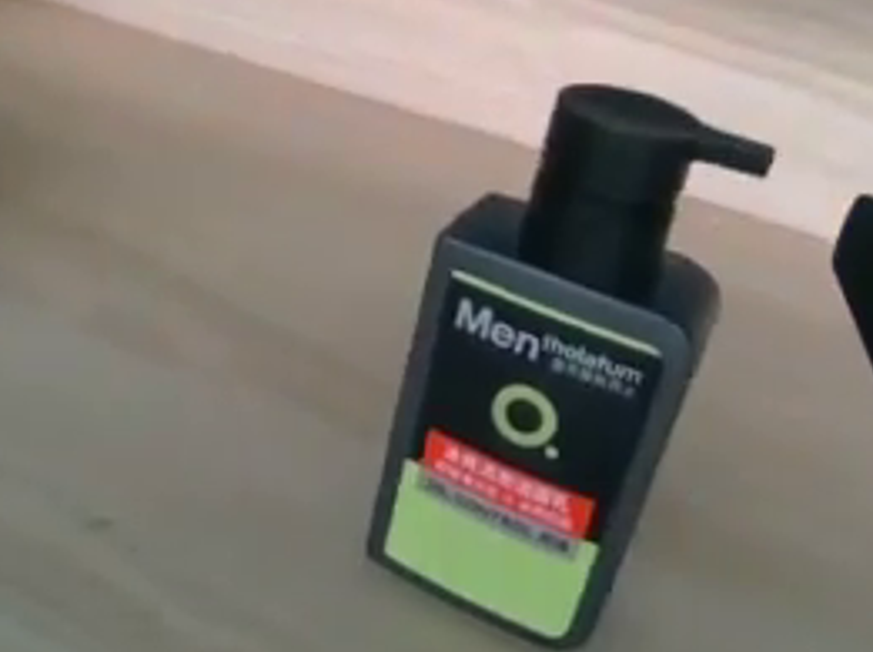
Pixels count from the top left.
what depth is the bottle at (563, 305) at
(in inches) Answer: About 9.7 inches.
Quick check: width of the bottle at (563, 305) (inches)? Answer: About 2.5 inches.
